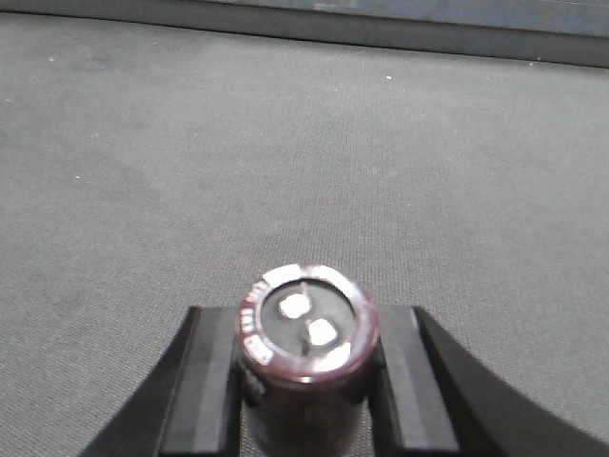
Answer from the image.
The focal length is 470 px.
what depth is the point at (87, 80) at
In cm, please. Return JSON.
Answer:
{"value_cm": 52.3}
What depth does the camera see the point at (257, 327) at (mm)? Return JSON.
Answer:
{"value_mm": 95}
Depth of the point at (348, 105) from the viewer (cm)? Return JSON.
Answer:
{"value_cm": 53.4}
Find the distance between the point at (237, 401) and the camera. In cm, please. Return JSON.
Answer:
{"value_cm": 8.9}
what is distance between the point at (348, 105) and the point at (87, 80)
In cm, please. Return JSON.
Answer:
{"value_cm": 29.1}
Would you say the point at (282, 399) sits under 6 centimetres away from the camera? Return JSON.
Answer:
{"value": false}
